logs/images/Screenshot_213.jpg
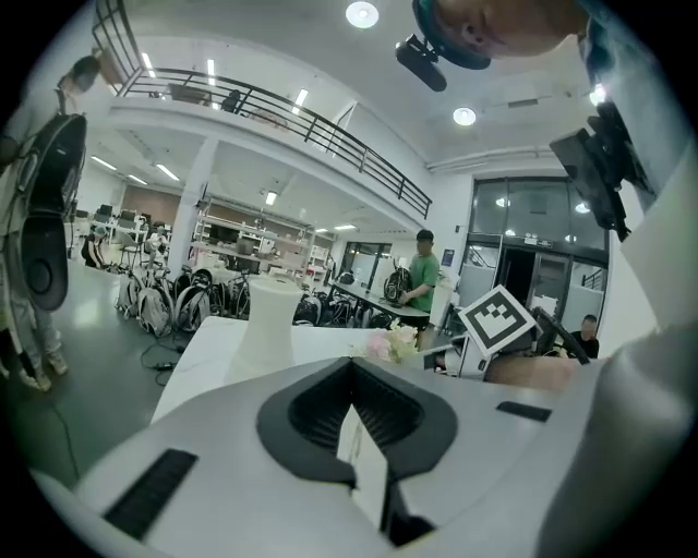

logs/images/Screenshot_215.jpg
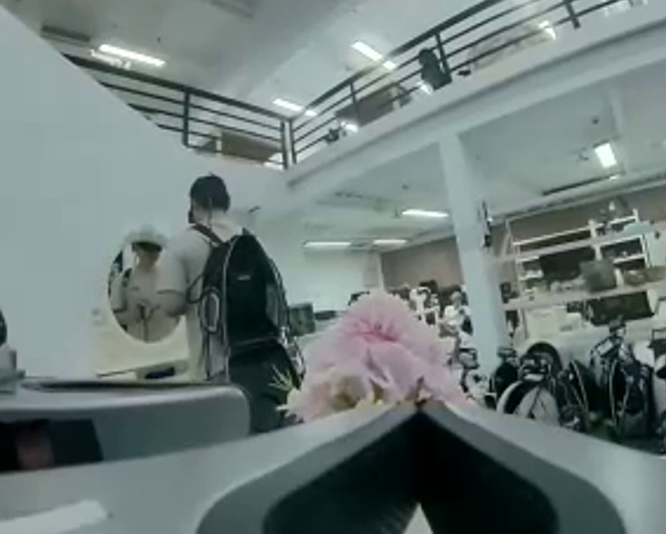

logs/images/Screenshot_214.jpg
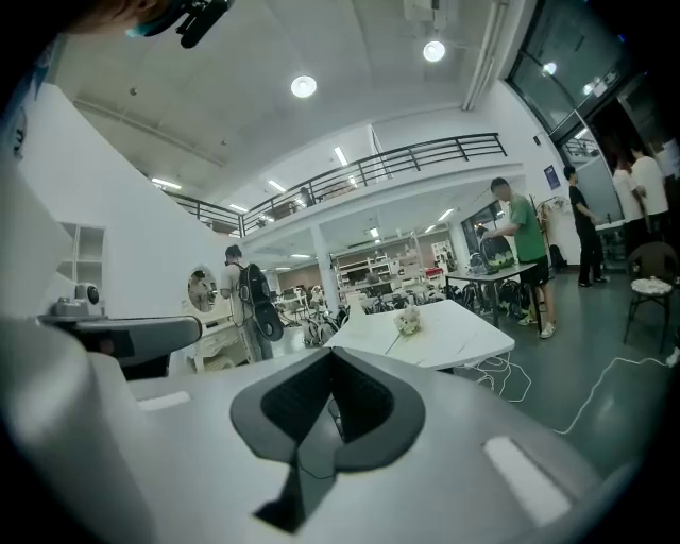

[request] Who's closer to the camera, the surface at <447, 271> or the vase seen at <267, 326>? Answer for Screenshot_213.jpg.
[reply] The vase seen at <267, 326>.
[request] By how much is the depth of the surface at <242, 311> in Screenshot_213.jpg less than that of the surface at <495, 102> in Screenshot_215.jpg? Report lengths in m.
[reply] 0.92 m.
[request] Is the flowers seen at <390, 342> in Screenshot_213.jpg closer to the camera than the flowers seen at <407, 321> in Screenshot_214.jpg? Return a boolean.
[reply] True
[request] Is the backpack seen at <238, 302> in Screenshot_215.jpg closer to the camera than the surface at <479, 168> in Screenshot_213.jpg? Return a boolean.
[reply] True
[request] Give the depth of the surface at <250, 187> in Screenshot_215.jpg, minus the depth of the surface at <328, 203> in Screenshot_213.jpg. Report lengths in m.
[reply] 0.64 m.
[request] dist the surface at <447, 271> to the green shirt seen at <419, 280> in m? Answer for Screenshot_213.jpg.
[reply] 2.49 m.
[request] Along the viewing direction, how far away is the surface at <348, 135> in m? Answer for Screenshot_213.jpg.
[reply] 2.68 m.
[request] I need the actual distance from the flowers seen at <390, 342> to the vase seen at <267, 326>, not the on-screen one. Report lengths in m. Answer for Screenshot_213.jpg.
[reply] 0.21 m.
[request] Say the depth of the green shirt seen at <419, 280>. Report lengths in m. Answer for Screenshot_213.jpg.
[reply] 1.86 m.
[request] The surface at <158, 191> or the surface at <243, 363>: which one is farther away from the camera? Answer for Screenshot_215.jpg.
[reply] The surface at <158, 191>.
